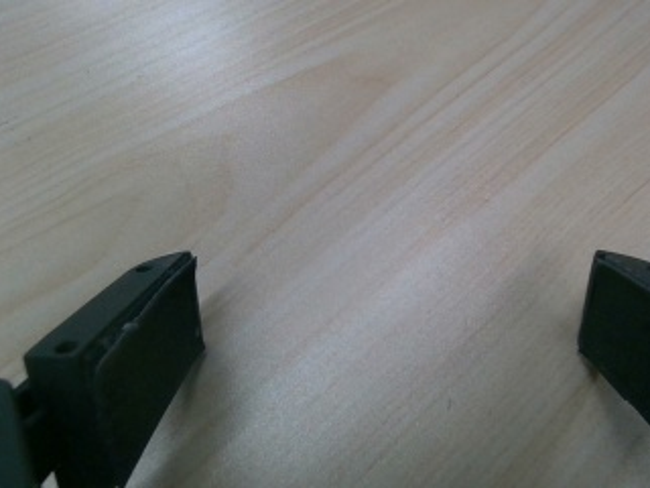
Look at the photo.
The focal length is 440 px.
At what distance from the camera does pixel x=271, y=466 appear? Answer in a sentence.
The distance from the camera to pixel x=271, y=466 comes out to 3 inches.
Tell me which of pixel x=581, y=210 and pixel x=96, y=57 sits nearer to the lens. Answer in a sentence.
Between pixel x=581, y=210 and pixel x=96, y=57, the one closer to the camera is pixel x=581, y=210.
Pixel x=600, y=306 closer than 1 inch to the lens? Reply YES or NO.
NO
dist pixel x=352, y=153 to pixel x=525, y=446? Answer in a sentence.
The actual distance between pixel x=352, y=153 and pixel x=525, y=446 is close to 3 inches.
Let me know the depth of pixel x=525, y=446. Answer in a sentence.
The camera is separated from pixel x=525, y=446 by 3 inches.
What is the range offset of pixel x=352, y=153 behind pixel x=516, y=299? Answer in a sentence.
The depth of pixel x=352, y=153 exceeds that of pixel x=516, y=299 by 1 inch.
